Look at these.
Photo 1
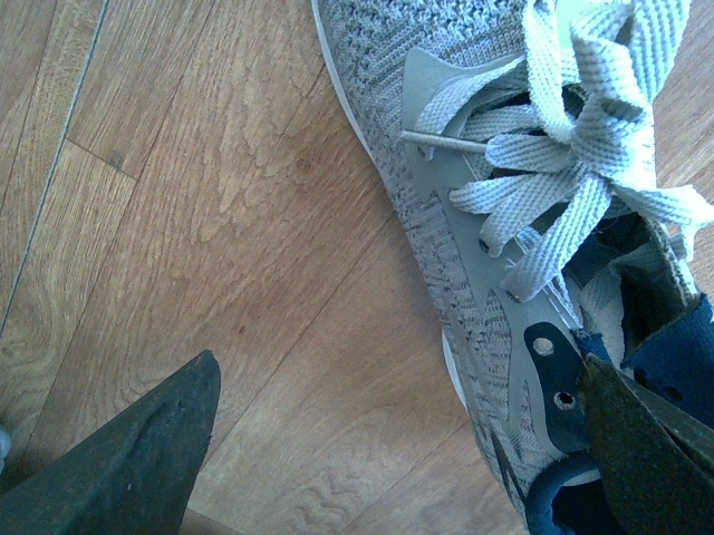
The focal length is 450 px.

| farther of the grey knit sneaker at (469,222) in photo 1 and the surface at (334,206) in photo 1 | The surface at (334,206) in photo 1. |
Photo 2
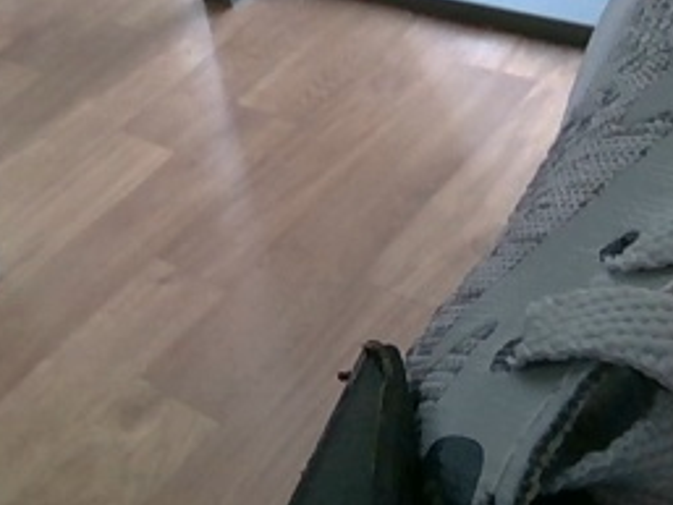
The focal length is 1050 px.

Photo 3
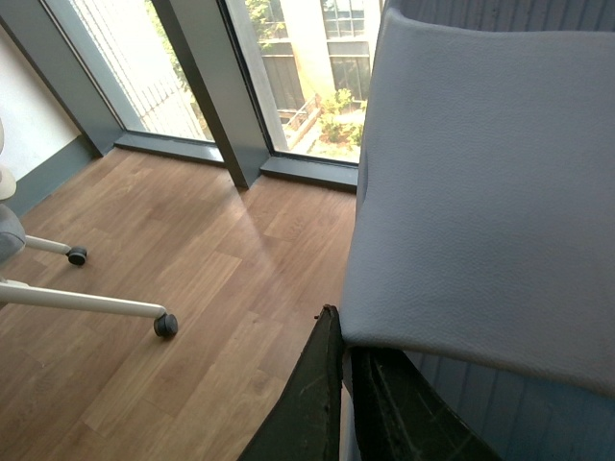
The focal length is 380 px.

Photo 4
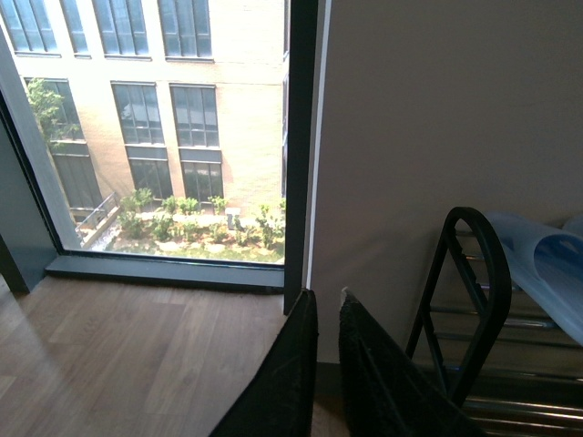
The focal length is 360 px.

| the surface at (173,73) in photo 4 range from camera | 32.6 inches. |
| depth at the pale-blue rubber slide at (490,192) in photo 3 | 3.2 inches. |
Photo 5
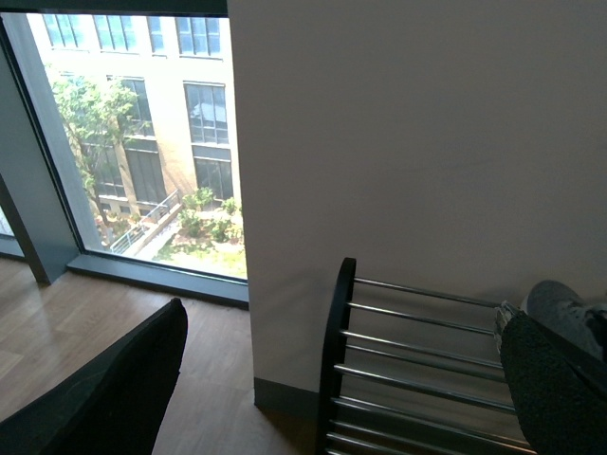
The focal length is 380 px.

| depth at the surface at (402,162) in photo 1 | 4.6 inches. |
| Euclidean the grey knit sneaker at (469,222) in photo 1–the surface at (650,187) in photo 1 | 1.4 inches. |
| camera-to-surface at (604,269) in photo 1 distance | 4.3 inches. |
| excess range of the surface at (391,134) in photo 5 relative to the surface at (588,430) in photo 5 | 16.8 inches. |
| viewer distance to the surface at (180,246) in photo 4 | 46.0 inches. |
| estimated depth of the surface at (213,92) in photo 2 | 49.3 inches. |
